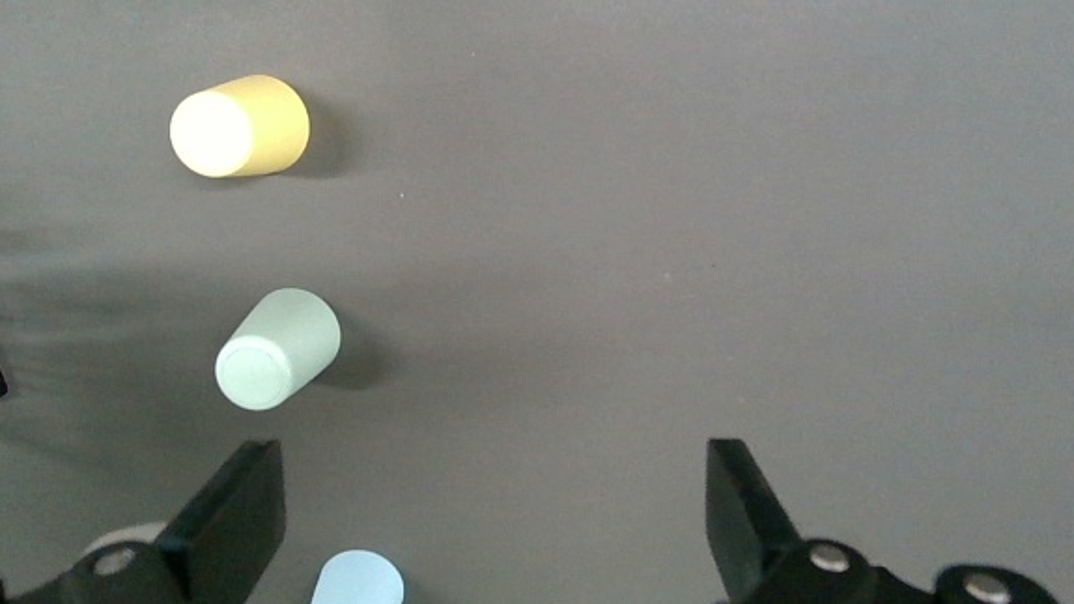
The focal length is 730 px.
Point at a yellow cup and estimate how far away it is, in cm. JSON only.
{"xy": [243, 128], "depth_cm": 47.6}
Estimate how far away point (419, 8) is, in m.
0.54
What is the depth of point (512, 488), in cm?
61.3
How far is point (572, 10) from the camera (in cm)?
53.3
